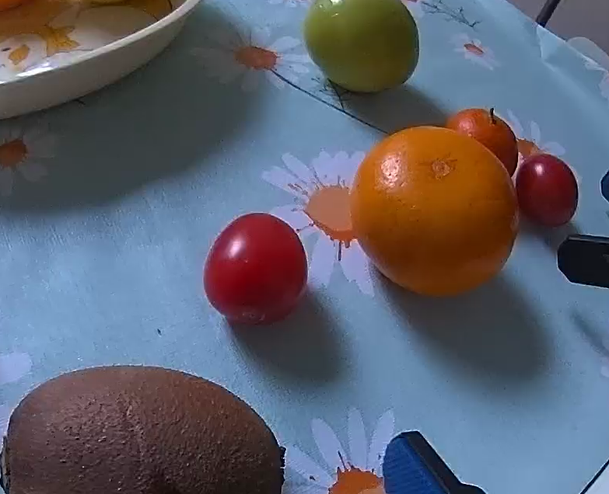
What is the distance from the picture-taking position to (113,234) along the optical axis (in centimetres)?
15.1

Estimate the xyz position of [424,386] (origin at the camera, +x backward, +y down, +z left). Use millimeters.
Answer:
(-145, 43, -39)

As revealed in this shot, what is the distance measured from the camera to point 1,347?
0.119 metres

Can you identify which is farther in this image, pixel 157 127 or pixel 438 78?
pixel 438 78

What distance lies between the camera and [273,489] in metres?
0.096

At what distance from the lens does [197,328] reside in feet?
0.456

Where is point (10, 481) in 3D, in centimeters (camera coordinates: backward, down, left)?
(-7.8, 4.9, 6.0)

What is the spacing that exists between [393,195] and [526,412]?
0.088m

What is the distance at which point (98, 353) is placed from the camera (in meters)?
0.127

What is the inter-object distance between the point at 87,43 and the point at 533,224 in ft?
0.739

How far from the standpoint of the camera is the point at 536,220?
0.201 meters

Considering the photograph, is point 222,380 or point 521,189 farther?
point 521,189

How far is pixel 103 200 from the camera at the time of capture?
0.159m

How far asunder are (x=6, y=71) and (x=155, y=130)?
0.279 feet

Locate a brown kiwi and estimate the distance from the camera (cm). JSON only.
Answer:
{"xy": [141, 460], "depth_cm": 8.2}

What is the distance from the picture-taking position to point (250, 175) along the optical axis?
0.179 metres

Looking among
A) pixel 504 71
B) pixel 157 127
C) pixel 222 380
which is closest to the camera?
pixel 222 380

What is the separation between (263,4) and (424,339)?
218 millimetres

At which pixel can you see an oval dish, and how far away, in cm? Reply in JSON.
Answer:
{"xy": [71, 71], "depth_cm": 15.0}
